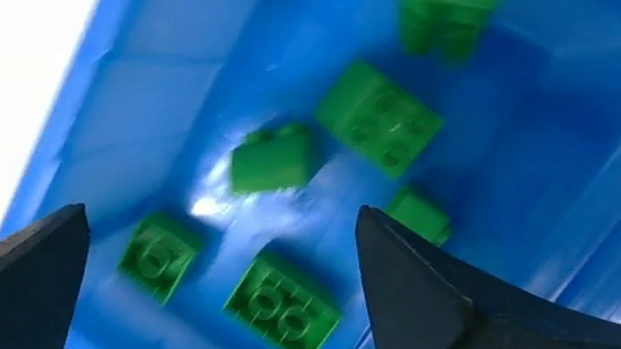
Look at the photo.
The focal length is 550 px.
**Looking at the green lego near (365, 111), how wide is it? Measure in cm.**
3.1 cm

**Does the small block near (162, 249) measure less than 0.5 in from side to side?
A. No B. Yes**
A.

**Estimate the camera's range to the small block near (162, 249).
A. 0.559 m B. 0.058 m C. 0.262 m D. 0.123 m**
C.

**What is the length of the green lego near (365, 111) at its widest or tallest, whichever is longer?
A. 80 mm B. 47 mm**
B.

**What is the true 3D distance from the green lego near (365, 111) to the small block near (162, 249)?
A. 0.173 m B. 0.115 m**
B.

